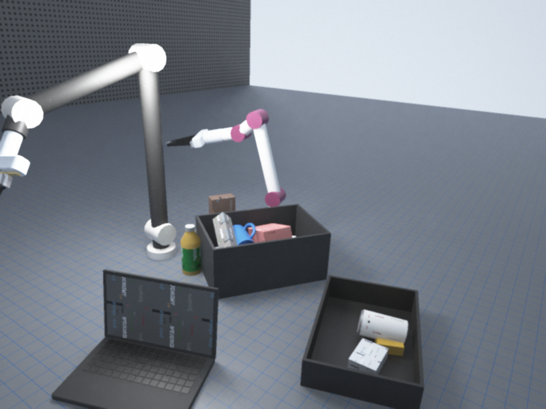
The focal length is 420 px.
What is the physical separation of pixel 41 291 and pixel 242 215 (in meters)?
0.668

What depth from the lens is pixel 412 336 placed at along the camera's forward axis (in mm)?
1131

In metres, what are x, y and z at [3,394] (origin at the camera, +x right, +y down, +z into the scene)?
(-0.588, 0.414, 0.917)

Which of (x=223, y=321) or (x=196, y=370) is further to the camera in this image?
(x=223, y=321)

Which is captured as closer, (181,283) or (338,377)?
(338,377)

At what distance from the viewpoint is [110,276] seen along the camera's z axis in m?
1.039

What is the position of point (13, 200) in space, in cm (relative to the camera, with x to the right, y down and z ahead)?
(-119.1, -1.7, 193.7)

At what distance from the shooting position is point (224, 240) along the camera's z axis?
1.321 m

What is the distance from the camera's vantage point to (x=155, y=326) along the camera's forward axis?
40.92 inches

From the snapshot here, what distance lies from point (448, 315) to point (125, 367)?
35.25 inches

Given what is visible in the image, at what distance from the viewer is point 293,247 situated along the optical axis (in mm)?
1300

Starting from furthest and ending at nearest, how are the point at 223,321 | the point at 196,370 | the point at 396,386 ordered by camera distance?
the point at 223,321
the point at 196,370
the point at 396,386

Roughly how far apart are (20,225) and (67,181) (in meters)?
0.545

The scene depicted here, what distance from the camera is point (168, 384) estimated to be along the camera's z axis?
0.940 m

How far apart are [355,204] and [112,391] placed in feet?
4.602

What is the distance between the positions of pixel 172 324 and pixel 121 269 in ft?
1.546

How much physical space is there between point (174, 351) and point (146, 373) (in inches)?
3.57

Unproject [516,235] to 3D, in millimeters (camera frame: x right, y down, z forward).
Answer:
(1021, 130, 1766)

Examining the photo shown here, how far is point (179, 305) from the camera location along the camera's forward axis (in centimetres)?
101.0

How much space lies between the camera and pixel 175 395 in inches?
36.05

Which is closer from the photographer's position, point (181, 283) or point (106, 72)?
point (181, 283)

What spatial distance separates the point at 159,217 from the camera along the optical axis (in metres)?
1.434

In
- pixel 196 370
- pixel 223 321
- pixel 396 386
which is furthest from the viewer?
pixel 223 321
